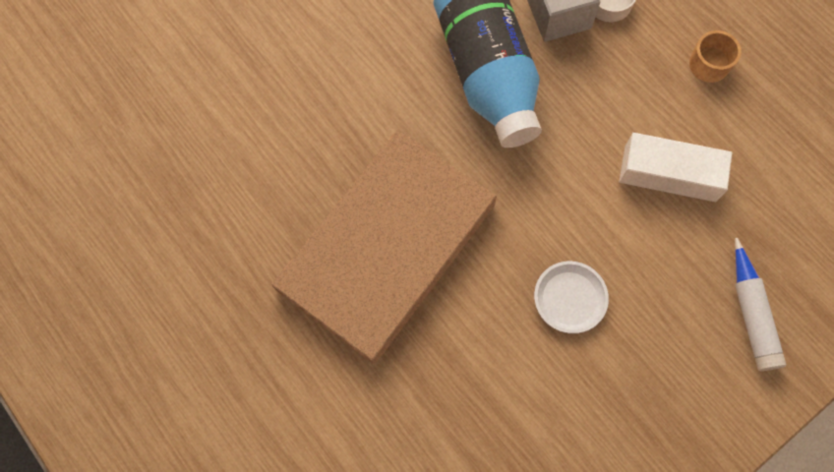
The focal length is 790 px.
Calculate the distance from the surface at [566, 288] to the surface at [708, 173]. 12.6cm
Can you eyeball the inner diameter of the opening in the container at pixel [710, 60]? 2.8cm
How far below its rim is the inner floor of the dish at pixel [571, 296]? 0.6cm
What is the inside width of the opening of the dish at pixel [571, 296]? 4.6cm
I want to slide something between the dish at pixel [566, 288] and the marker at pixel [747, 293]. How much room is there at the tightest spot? 8.7cm
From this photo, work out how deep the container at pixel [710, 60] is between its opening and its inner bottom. 1.9cm
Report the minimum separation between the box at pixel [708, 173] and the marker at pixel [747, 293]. 3.1cm
